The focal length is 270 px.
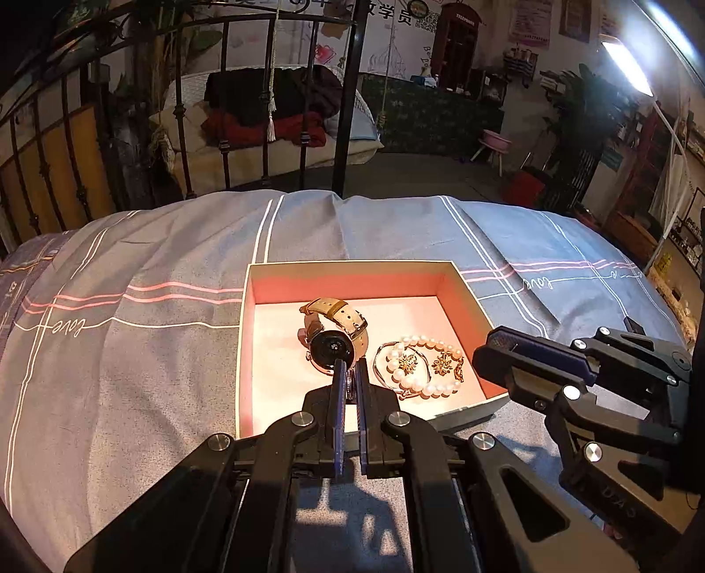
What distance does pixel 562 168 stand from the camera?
178.7 cm

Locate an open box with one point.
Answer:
(247,335)

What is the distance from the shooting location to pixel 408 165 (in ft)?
6.561

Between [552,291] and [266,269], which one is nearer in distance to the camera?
[266,269]

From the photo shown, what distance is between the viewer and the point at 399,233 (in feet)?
1.171

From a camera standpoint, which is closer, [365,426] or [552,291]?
[365,426]

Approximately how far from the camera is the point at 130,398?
0.485 ft

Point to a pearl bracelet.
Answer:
(423, 366)

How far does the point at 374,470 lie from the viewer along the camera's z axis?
6.4cm

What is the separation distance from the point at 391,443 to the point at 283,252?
10.28 inches

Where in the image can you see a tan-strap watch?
(335, 340)

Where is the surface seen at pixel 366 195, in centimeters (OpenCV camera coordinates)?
(8.2, -58.9, 150.3)

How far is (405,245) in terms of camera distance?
0.341m

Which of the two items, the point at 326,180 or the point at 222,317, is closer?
the point at 222,317

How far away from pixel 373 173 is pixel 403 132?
73.3 cm

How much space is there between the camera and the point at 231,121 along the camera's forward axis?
951 mm

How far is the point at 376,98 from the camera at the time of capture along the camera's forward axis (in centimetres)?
176.0

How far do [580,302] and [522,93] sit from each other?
3.226m

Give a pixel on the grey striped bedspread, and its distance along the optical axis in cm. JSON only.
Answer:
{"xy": [132, 353], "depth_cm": 17.3}

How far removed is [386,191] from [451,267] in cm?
148.0

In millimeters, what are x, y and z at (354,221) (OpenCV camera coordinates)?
(3, -101, 354)
